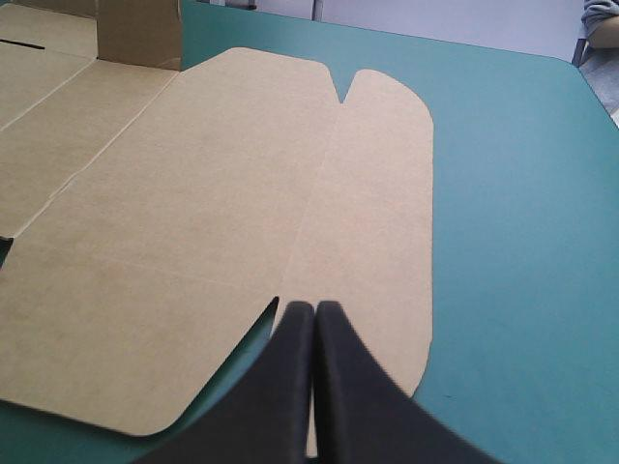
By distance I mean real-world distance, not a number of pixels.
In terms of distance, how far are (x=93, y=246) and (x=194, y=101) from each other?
213mm

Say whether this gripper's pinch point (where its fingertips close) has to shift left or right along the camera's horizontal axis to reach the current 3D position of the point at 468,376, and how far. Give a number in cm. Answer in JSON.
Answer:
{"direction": "right", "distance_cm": 9.6}

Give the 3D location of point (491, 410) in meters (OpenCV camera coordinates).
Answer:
(0.105, 0.116, 0.278)

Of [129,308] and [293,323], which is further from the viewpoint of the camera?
[129,308]

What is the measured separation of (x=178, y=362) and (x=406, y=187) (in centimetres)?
25.1

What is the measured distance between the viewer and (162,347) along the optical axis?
0.277 m

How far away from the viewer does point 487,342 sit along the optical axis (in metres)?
0.313

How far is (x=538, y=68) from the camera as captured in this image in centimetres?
66.7

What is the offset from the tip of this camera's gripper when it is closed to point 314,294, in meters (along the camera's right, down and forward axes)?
(0.003, 0.025, 0.199)

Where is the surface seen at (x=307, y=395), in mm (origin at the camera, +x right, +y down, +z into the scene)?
(0, 31, 81)

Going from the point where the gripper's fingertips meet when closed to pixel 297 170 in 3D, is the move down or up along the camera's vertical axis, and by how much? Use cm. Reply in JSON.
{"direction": "up", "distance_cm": 6.7}

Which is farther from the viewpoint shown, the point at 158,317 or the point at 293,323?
the point at 158,317

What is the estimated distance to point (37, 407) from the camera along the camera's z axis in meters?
0.243

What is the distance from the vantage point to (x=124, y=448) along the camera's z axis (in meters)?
0.234

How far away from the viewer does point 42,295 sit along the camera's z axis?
0.294m

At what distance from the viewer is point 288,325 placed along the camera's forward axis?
0.103 meters

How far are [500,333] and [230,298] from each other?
18.0cm

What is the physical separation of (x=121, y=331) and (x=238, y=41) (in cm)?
44.0

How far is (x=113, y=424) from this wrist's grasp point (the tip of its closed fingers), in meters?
0.172

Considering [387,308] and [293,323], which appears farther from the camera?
[387,308]

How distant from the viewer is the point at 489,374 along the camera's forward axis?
0.295 metres

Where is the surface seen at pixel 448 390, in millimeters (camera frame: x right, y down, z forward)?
(82, 107, 284)

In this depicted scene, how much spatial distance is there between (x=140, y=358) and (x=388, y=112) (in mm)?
367

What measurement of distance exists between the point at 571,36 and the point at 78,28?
80.2 centimetres

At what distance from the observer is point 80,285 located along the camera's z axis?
30.3 cm

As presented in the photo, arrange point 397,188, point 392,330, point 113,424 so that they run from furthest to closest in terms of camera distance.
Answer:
point 397,188
point 392,330
point 113,424

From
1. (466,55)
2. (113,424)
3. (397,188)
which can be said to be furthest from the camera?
(466,55)
